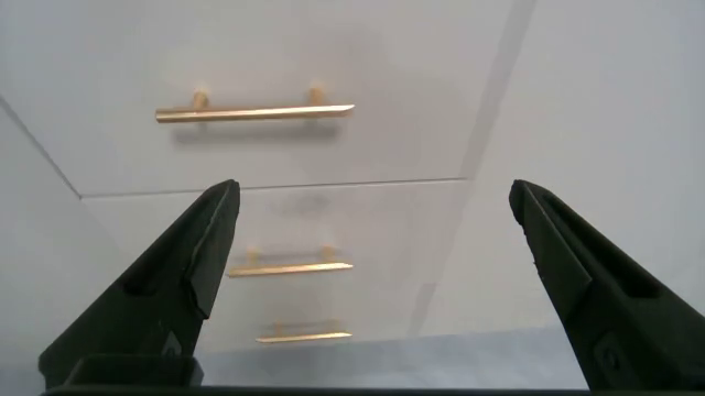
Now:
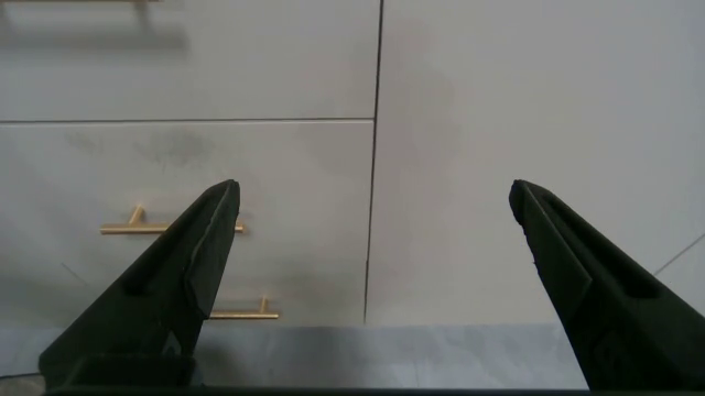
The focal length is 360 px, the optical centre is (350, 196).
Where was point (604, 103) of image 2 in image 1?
[633, 182]
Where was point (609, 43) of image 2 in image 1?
[640, 146]
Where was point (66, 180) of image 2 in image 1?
hidden
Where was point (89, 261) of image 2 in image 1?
hidden
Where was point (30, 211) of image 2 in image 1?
hidden
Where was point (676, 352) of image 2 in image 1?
on the gripper
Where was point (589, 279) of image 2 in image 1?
on the gripper
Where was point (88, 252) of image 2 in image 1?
hidden
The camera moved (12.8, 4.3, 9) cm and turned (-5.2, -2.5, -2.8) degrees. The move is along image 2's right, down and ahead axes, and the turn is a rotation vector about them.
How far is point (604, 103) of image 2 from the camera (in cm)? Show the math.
Same point in image 1: (633, 182)
Lens distortion: small
Corrected for the turn = (633, 182) rotated by (5.2, 2.5, 2.8) degrees = (662, 163)
Parallax in y = 163 − 103 = 60 px
Pixels from centre = 163 − 196 = -33 px
Depth = (focal length × move down − pixels from centre × move ahead) ÷ parallax = (360 × 4.3 − (-33) × 9) ÷ 60 = (1548 − (-297)) ÷ 60 = 1845 ÷ 60 = 30.8 cm
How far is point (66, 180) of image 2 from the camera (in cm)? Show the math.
Same point in image 1: hidden, so can't triangulate
Depth ≈ 35.5 cm
